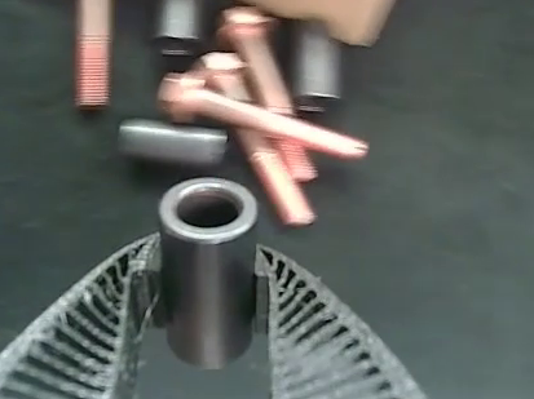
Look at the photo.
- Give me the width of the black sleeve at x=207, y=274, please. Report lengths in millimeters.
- roughly 19 millimeters
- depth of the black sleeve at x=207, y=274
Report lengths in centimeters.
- Around 11.5 centimeters.
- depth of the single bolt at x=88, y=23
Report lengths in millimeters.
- Maybe 248 millimeters.
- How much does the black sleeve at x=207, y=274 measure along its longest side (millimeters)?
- Maybe 42 millimeters.
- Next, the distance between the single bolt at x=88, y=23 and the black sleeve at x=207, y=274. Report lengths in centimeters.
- Best guess: 16.4 centimeters.
